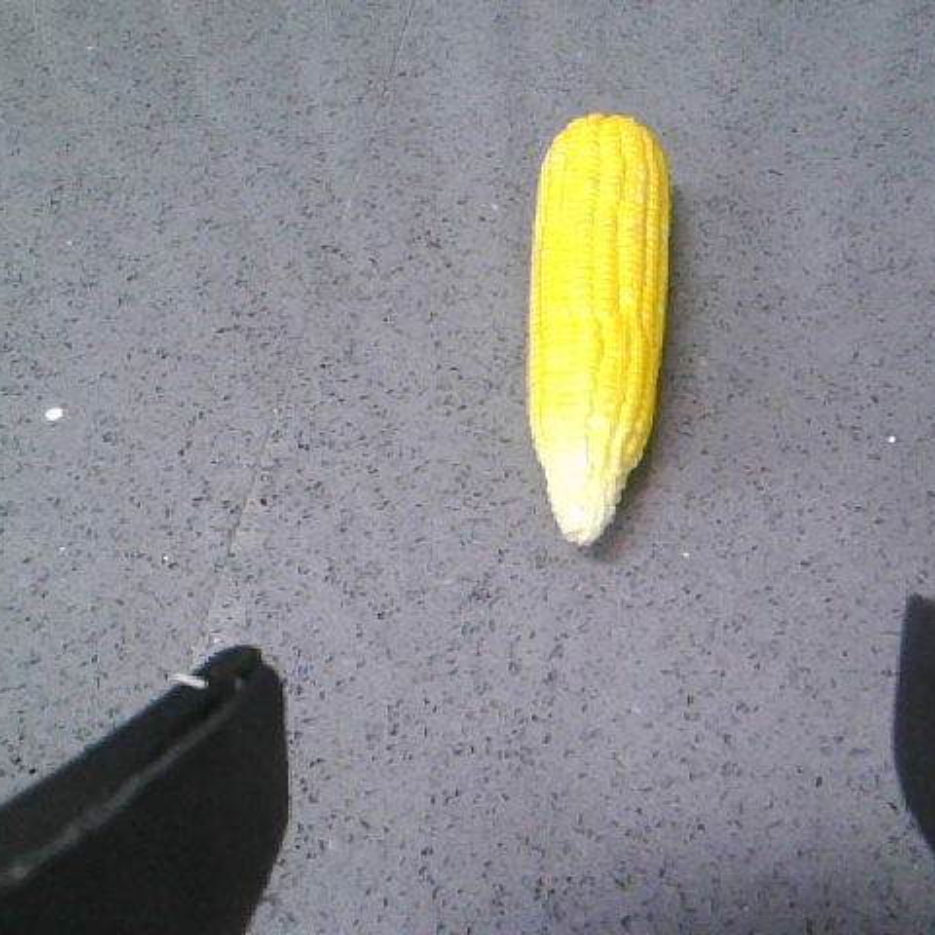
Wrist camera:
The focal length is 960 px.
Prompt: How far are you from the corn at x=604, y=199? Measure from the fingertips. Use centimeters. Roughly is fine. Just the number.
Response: 26

